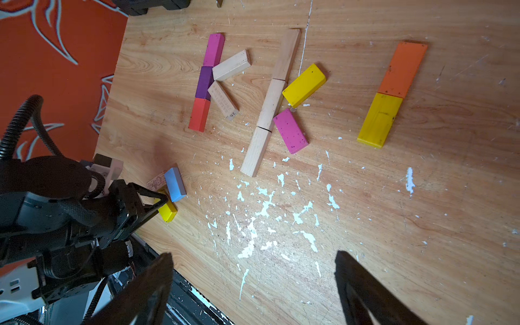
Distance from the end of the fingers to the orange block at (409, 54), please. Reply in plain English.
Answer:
From the fingertips, the distance to the orange block at (409, 54) comes to 10.9 inches.
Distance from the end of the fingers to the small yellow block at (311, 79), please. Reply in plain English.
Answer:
From the fingertips, the distance to the small yellow block at (311, 79) comes to 9.8 inches.
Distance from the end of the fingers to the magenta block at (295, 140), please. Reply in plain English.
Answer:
From the fingertips, the distance to the magenta block at (295, 140) comes to 7.9 inches.
